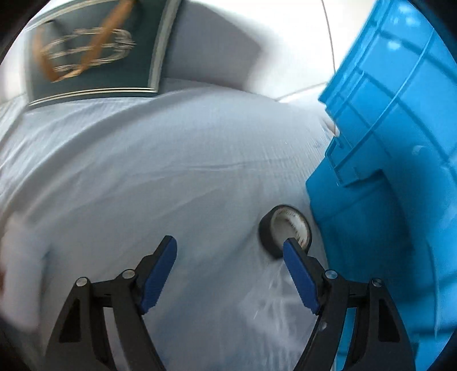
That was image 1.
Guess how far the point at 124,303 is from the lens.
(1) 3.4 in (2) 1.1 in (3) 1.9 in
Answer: 3
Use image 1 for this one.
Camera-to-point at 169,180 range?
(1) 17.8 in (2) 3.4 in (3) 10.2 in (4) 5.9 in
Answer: 4
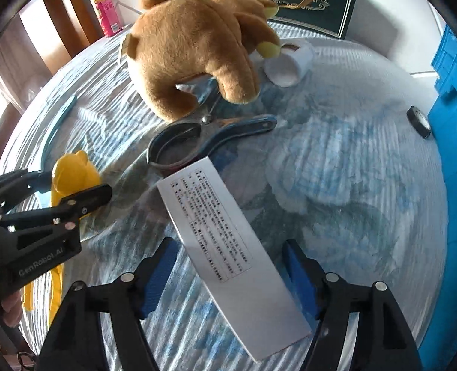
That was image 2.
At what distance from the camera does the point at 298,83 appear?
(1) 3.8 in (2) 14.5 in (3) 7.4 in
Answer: 3
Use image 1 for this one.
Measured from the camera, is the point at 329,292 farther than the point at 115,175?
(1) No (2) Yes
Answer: 1
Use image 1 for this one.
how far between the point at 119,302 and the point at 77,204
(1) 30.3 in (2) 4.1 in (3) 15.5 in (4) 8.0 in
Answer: 2
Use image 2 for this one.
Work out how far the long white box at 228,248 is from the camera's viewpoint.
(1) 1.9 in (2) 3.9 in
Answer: 2
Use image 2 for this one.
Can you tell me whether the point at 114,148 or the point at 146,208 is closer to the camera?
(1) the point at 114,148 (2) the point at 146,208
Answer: 2
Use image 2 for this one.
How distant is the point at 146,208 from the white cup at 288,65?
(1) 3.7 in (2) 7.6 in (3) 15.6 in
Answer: 2
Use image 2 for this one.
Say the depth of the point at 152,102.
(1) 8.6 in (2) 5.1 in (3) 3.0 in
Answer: 2
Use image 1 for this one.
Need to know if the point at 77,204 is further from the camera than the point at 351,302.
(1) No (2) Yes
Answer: 2
